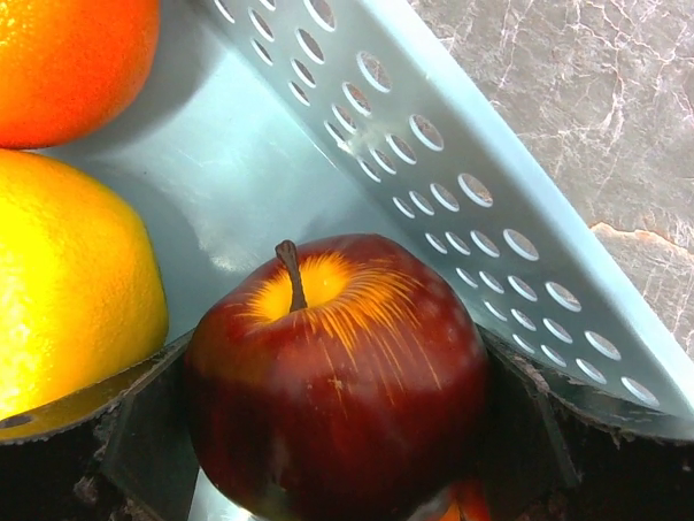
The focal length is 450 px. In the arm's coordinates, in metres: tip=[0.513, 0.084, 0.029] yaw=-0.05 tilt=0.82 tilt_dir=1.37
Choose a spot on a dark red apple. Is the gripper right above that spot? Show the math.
Dark red apple: at (338, 403)
Spot straight below the gripper: (337, 333)
Offset right in the image: about -0.010 m
Offset up in the image: about 0.001 m
Image right, in the arm's axes = (cos(yaw), sin(yaw)) = (cos(-0.05), sin(-0.05)) = (0.999, -0.050)
Image up, in the arm's axes = (-sin(yaw), cos(yaw)) = (0.050, 0.999)
Move = offset right * image right + offset up * image up = -0.010 * (0.999, -0.050) + 0.001 * (0.050, 0.999) = (-0.010, 0.001) m
Goal = tip + move = (0.513, 0.084) + (-0.010, 0.001) = (0.503, 0.085) m
Length of the move = sqrt((-0.010)^2 + 0.001^2) = 0.010 m
Lined up (within 0.02 m)? 0.010 < 0.02, so yes
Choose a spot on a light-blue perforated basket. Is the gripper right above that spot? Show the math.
Light-blue perforated basket: at (487, 230)
Spot straight below the gripper: (337, 333)
Offset right in the image: about 0.028 m
Offset up in the image: about 0.033 m
Image right, in the arm's axes = (cos(yaw), sin(yaw)) = (cos(-0.05), sin(-0.05)) = (0.999, -0.050)
Image up, in the arm's axes = (-sin(yaw), cos(yaw)) = (0.050, 0.999)
Move = offset right * image right + offset up * image up = 0.028 * (0.999, -0.050) + 0.033 * (0.050, 0.999) = (0.030, 0.032) m
Goal = tip + move = (0.513, 0.084) + (0.030, 0.032) = (0.543, 0.116) m
Length of the move = sqrt(0.030^2 + 0.032^2) = 0.044 m
Lined up (within 0.02 m)? 0.044 >= 0.02, so no
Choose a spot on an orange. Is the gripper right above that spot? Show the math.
Orange: at (51, 56)
Spot straight below the gripper: (337, 333)
Offset right in the image: about -0.067 m
Offset up in the image: about 0.070 m
Image right, in the arm's axes = (cos(yaw), sin(yaw)) = (cos(-0.05), sin(-0.05)) = (0.999, -0.050)
Image up, in the arm's axes = (-sin(yaw), cos(yaw)) = (0.050, 0.999)
Move = offset right * image right + offset up * image up = -0.067 * (0.999, -0.050) + 0.070 * (0.050, 0.999) = (-0.063, 0.073) m
Goal = tip + move = (0.513, 0.084) + (-0.063, 0.073) = (0.450, 0.157) m
Length of the move = sqrt((-0.063)^2 + 0.073^2) = 0.096 m
Lined up (within 0.02 m)? 0.096 >= 0.02, so no
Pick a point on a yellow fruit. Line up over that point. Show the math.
Yellow fruit: at (51, 286)
Spot straight below the gripper: (337, 333)
Offset right in the image: about -0.067 m
Offset up in the image: about 0.022 m
Image right, in the arm's axes = (cos(yaw), sin(yaw)) = (cos(-0.05), sin(-0.05)) = (0.999, -0.050)
Image up, in the arm's axes = (-sin(yaw), cos(yaw)) = (0.050, 0.999)
Move = offset right * image right + offset up * image up = -0.067 * (0.999, -0.050) + 0.022 * (0.050, 0.999) = (-0.066, 0.025) m
Goal = tip + move = (0.513, 0.084) + (-0.066, 0.025) = (0.447, 0.109) m
Length of the move = sqrt((-0.066)^2 + 0.025^2) = 0.071 m
Already lined up (within 0.02 m)? 0.071 >= 0.02, so no
